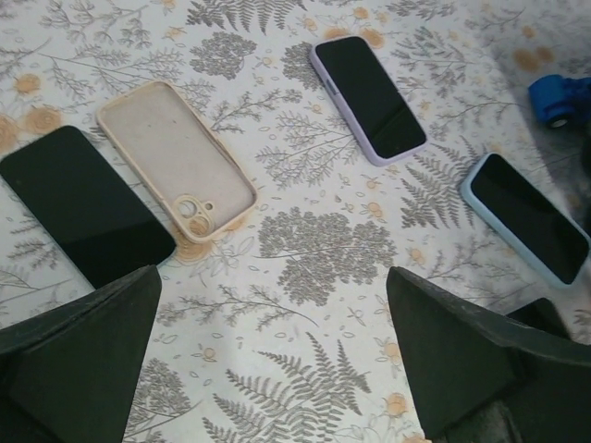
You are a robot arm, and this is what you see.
[request] What's the beige case at x=194, y=178's width? Answer in centimetres.
[reply] 8
[request] Find the distance between the blue-cased phone at x=542, y=233 and the blue toy at x=561, y=96. Answer in centimetres.
[reply] 17
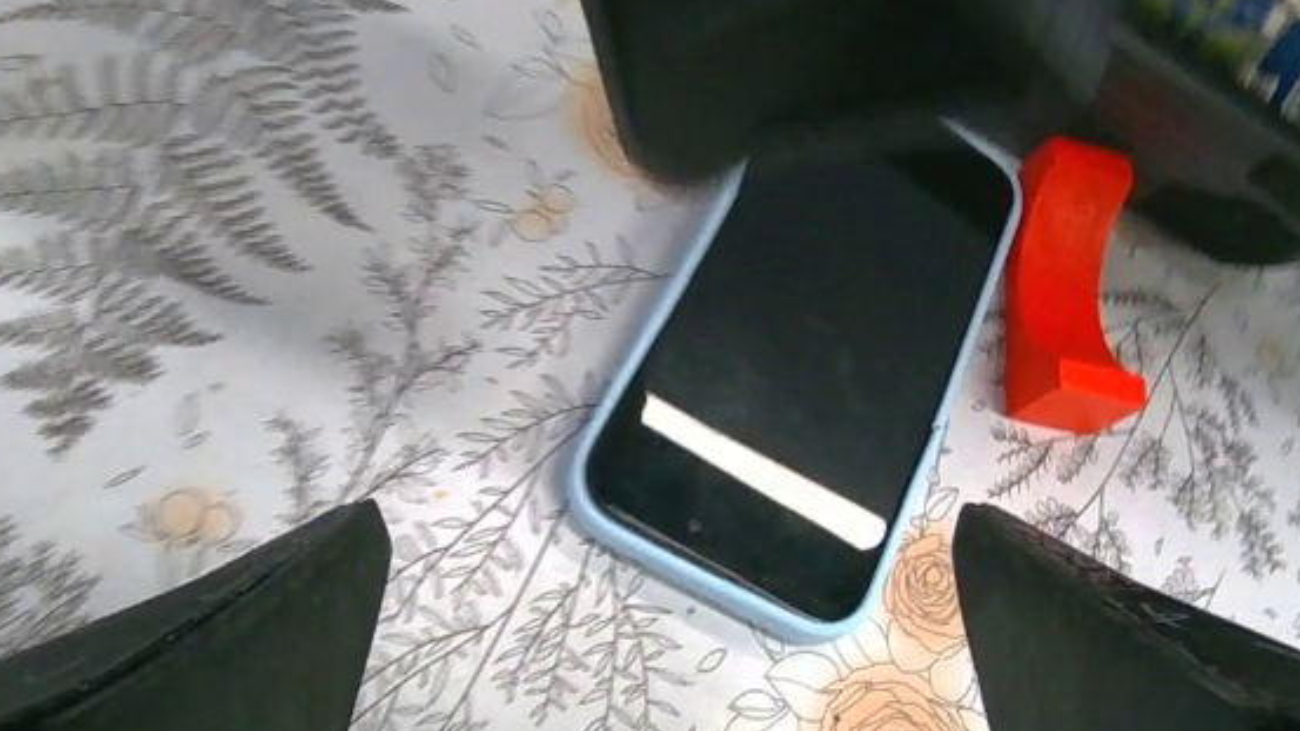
[request] What's the phone at x=767, y=419's width? Answer in centimetres.
[reply] 7
[request] Find the distance between the case at x=642, y=553 and the phone at x=767, y=419. Answer in centimetres.
[reply] 4
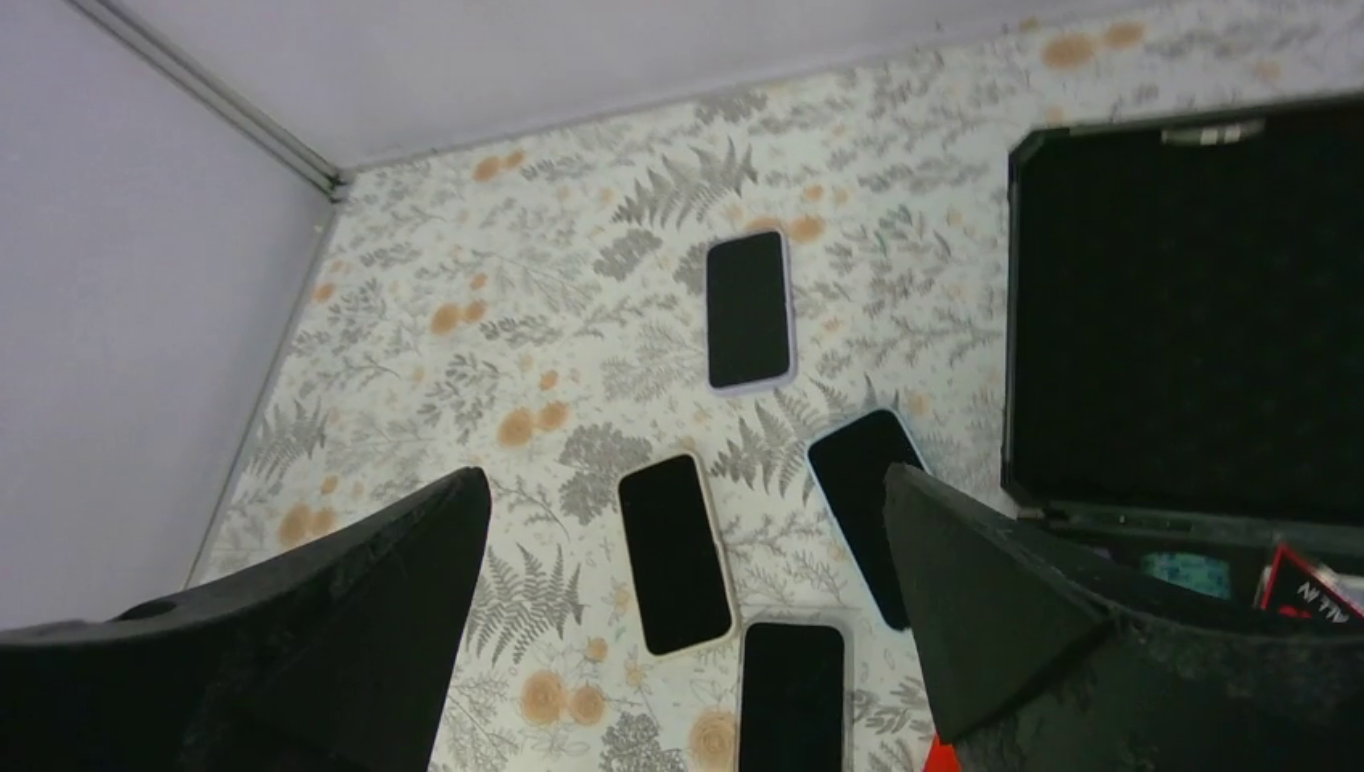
[request] Find the distance between the phone at x=750, y=322 and the beige case at x=655, y=658. Answer in centimetres.
[reply] 27
